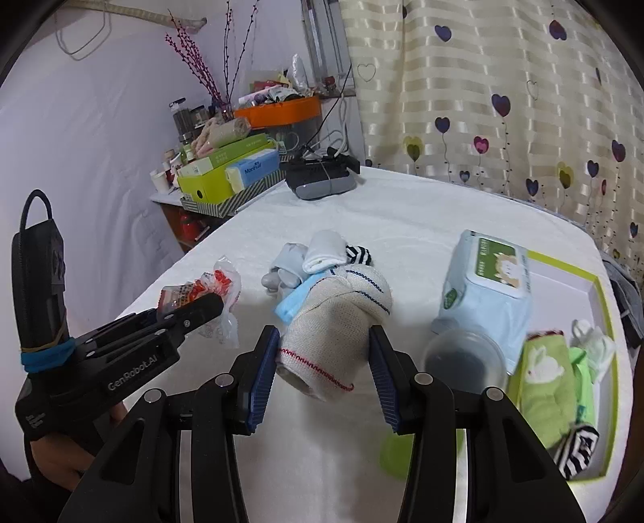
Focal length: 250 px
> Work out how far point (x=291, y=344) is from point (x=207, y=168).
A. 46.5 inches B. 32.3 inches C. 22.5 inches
C
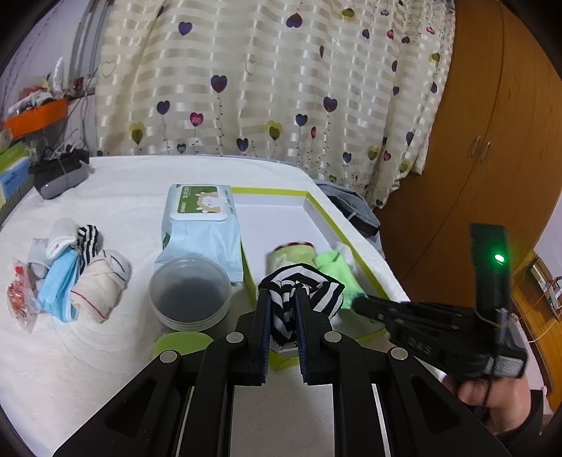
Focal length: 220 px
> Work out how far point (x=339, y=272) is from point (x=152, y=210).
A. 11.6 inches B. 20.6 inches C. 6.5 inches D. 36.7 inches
A
